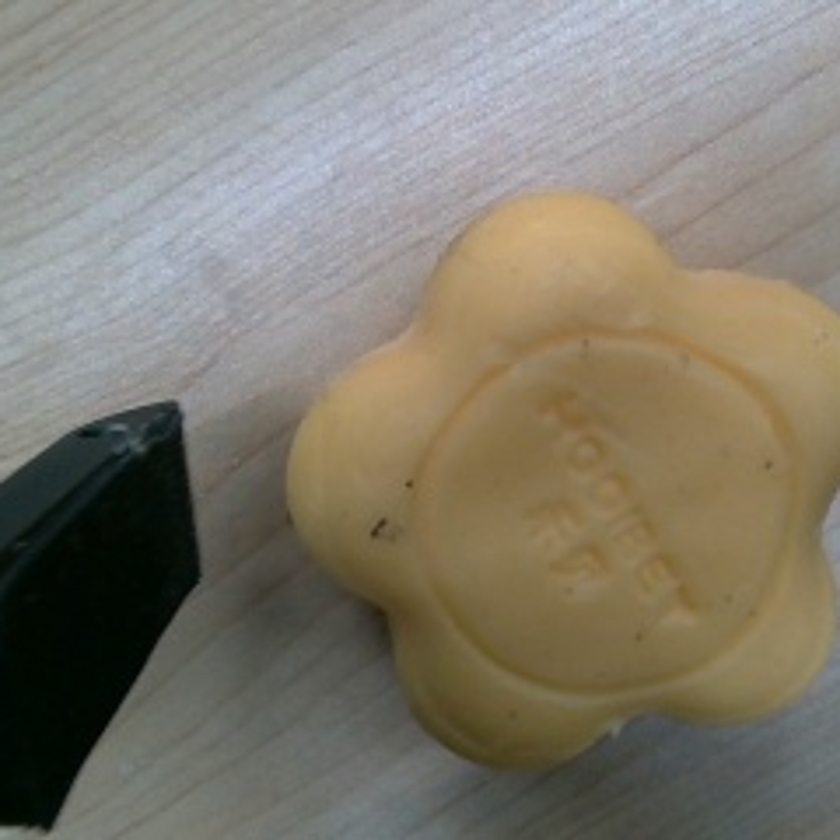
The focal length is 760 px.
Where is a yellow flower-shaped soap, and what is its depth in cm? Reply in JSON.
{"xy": [568, 463], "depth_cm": 7.8}
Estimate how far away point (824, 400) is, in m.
0.079
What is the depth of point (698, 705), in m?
0.082
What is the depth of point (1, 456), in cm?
10.9
